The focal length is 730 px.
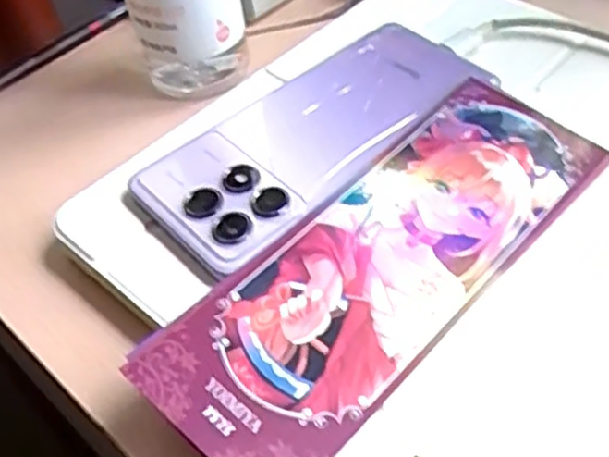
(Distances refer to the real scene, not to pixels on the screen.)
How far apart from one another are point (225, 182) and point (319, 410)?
0.340 ft

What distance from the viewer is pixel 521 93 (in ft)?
1.08

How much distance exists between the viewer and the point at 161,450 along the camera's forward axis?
24.5 centimetres

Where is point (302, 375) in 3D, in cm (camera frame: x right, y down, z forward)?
(-0.1, 4.8, 24.0)

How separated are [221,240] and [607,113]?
0.582ft

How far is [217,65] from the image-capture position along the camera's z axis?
37.9cm

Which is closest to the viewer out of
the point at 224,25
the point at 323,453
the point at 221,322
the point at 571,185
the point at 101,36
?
the point at 323,453

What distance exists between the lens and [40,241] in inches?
12.50

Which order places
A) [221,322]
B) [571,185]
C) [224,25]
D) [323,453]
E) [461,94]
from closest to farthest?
[323,453] < [221,322] < [571,185] < [461,94] < [224,25]

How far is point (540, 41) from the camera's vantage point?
13.79 inches

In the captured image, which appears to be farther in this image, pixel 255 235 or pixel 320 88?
pixel 320 88

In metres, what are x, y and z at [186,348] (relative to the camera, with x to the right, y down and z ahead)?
(-0.039, 0.040, 0.245)

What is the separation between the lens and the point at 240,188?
29.2 cm

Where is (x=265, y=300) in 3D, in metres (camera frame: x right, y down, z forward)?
(-0.014, 0.025, 0.258)

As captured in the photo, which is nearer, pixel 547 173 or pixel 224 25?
pixel 547 173

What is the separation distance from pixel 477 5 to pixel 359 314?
0.21 m

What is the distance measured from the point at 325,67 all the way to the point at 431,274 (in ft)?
0.42

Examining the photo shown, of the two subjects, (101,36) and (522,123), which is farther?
(101,36)

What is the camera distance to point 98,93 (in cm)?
39.1

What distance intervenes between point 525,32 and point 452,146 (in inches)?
3.73

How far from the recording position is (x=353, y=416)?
23.1 centimetres

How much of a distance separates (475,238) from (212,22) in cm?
16.7

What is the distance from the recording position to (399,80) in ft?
1.10
